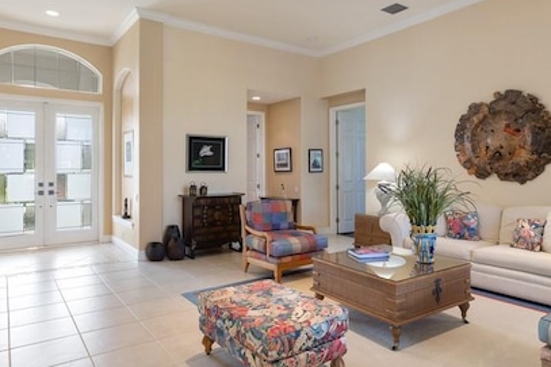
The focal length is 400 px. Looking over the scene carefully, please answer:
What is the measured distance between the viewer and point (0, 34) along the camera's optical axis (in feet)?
19.8

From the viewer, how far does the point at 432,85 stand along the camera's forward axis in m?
5.67

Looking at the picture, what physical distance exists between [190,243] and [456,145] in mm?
4031

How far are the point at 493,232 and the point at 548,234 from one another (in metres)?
0.76

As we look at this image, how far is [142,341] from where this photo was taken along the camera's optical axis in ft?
10.3

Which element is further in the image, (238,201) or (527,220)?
(238,201)

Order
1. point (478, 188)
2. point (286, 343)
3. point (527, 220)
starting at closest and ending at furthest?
point (286, 343) < point (527, 220) < point (478, 188)

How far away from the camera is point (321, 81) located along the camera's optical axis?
7.71 meters

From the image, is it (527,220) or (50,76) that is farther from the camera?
(50,76)

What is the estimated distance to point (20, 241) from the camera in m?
6.48

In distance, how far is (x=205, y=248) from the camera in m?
6.18

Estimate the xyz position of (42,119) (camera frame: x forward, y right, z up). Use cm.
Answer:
(654, -381, 105)

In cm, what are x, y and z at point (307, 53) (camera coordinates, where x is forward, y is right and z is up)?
(751, 63, 250)

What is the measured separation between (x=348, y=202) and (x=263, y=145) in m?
2.17

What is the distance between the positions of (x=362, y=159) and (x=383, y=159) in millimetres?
1821

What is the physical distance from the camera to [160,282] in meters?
4.74

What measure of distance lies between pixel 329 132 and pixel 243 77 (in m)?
2.13

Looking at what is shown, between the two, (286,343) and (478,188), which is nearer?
(286,343)

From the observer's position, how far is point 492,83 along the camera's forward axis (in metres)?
4.98

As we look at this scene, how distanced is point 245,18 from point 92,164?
3.67 metres

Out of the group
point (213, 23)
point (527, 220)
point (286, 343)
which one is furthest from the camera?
point (213, 23)

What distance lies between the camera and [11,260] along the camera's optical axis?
5759 mm

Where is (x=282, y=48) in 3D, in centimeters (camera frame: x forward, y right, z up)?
(715, 13, 248)
